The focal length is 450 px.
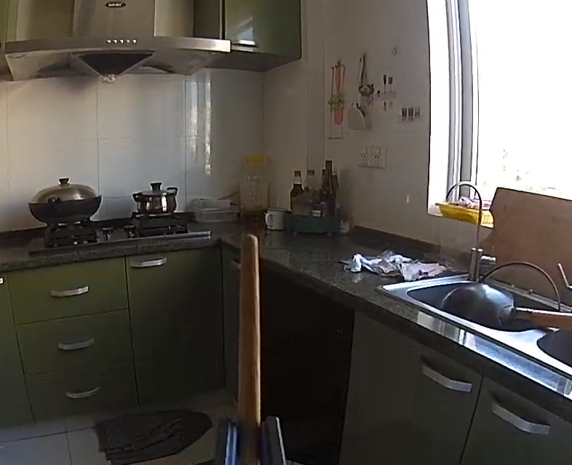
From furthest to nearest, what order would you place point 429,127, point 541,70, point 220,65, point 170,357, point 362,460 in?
point 220,65, point 170,357, point 429,127, point 541,70, point 362,460

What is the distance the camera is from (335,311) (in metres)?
1.168

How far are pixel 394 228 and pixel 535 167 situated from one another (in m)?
0.644

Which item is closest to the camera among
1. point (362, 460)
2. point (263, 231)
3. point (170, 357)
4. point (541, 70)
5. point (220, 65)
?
point (362, 460)

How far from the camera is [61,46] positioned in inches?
60.50

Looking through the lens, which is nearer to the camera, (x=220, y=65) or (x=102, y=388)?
(x=102, y=388)

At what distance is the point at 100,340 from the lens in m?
1.687

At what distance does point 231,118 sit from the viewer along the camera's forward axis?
2434mm

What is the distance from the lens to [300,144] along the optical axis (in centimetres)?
222.2

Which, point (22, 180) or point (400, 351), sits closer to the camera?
point (400, 351)

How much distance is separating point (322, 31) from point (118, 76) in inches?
38.97

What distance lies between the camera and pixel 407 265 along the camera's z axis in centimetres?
130.7

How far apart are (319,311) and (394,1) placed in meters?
1.320

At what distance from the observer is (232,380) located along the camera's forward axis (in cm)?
194.9

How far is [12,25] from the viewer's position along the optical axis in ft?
5.205

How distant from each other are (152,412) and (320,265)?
112.0cm

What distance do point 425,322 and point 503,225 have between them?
1.972 feet

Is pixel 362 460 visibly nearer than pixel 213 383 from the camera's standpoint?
Yes

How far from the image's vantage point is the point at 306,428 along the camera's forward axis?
1340mm

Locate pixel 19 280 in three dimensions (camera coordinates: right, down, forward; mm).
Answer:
(-1007, 145, 1484)

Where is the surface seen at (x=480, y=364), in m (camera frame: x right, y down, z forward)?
(0.360, 0.223, 0.739)

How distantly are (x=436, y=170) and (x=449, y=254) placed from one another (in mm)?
323

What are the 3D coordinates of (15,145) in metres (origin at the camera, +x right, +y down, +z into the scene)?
(-1.291, -0.485, 1.889)
